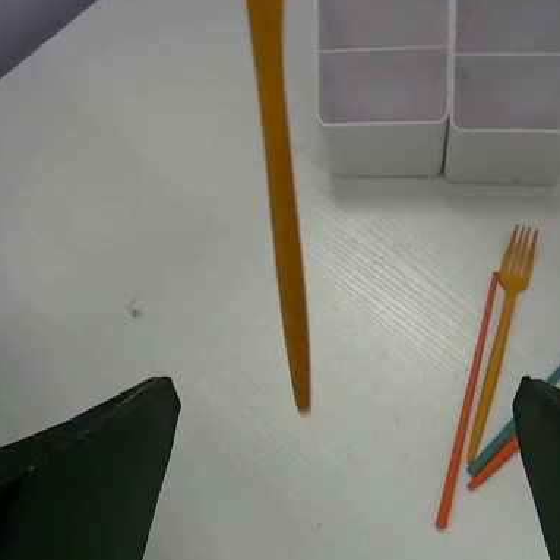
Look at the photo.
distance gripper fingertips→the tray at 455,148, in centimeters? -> 31.2 cm
